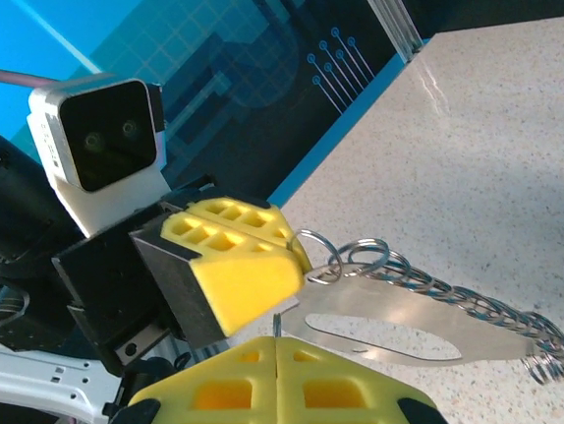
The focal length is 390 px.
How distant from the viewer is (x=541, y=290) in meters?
0.37

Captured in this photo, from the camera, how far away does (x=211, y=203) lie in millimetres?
178

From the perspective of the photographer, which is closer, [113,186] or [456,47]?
[113,186]

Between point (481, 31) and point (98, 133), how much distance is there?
2.421 feet

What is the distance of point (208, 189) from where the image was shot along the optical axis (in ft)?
0.63

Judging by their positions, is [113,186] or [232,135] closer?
[113,186]

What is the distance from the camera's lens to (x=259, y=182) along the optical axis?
80.1 centimetres

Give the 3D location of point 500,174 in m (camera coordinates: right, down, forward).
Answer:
(0.268, -0.046, 0.477)

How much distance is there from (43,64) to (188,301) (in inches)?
23.46

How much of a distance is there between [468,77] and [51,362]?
0.71 metres

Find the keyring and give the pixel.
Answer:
[398,333]

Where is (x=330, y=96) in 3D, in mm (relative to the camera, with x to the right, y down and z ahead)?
(102, -243, 815)

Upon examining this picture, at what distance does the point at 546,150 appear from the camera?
0.46 m

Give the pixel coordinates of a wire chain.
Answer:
(477, 309)

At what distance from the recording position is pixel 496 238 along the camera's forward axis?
42.7 cm

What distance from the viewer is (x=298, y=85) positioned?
0.78 meters

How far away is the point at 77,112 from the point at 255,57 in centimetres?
62.8

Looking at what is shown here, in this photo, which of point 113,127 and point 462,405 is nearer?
point 113,127

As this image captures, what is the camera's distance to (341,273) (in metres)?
0.14
